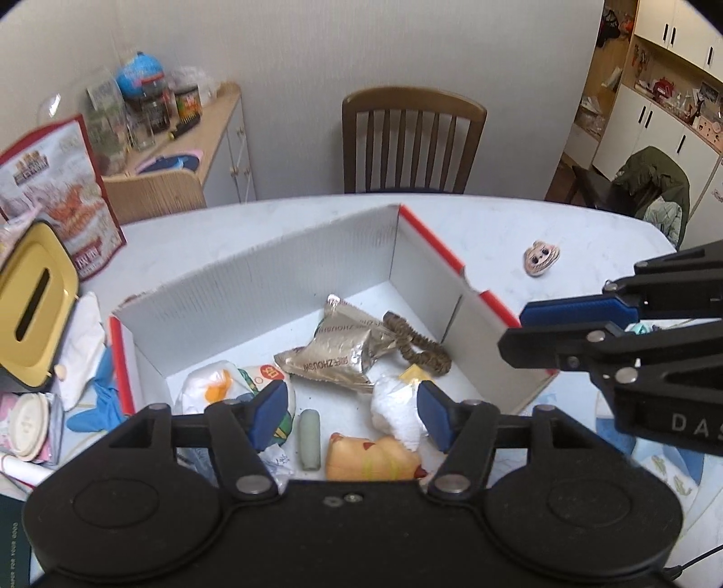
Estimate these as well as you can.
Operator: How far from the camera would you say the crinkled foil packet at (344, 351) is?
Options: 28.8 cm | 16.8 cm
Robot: 28.8 cm
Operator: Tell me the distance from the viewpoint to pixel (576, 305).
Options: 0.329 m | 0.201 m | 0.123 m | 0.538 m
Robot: 0.123 m
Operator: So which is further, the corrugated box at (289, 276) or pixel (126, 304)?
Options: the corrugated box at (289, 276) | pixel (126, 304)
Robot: the corrugated box at (289, 276)
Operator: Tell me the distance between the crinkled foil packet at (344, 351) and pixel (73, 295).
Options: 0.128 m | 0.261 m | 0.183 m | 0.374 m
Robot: 0.374 m
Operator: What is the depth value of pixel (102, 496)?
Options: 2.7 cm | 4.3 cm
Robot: 4.3 cm
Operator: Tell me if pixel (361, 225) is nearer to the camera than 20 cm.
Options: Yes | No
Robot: No
